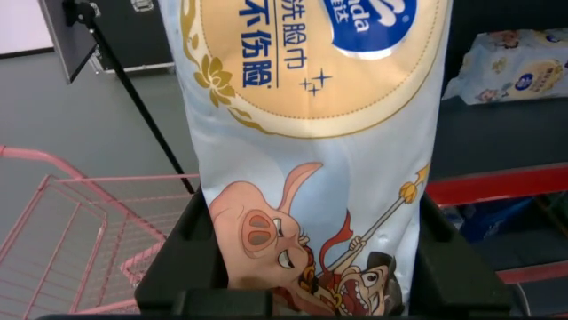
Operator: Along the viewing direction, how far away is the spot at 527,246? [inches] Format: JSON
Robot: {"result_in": 30.6}
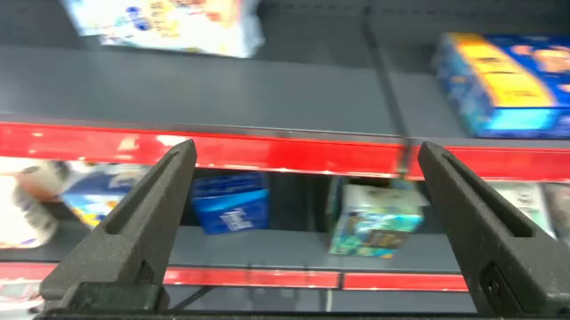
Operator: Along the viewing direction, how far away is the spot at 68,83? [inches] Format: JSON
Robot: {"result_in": 13.9}
